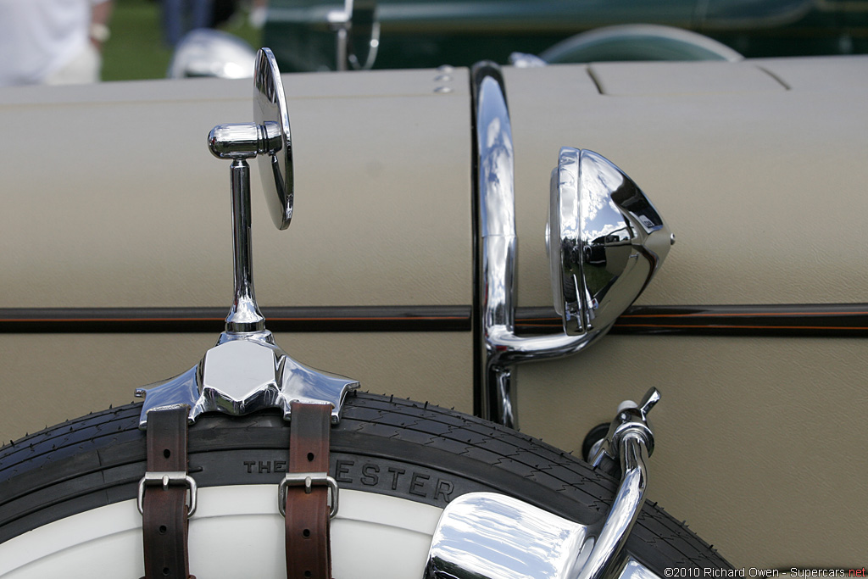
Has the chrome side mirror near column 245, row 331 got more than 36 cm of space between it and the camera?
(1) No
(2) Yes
2
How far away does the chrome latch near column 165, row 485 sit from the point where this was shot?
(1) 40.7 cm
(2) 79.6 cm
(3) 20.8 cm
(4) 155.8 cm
2
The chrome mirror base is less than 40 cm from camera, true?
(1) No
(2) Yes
1
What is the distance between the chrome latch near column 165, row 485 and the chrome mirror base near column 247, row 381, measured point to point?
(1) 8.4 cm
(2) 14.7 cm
1
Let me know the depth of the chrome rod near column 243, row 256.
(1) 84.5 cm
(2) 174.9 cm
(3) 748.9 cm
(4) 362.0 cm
1
